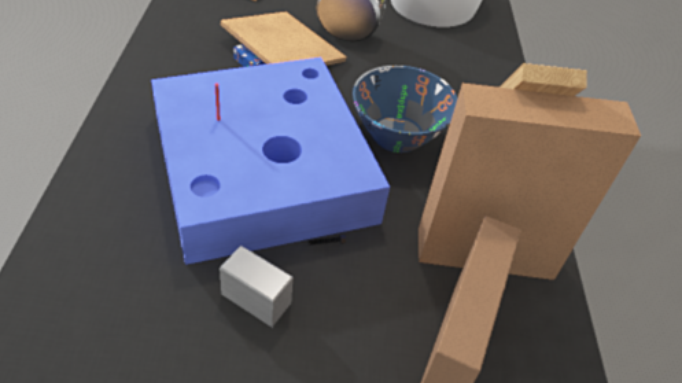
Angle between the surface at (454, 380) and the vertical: 0 degrees
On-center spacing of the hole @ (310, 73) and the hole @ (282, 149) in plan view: 0.123 meters
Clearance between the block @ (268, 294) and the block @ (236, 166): 0.021 meters
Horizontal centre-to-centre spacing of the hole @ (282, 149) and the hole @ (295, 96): 0.081 meters
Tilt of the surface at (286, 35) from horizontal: 13 degrees
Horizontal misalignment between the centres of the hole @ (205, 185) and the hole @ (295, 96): 0.152 meters
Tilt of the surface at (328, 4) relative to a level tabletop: 90 degrees
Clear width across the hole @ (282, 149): 0.038 meters
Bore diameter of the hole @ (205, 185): 0.027 meters
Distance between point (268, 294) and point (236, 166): 0.131 meters
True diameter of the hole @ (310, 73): 0.019 meters
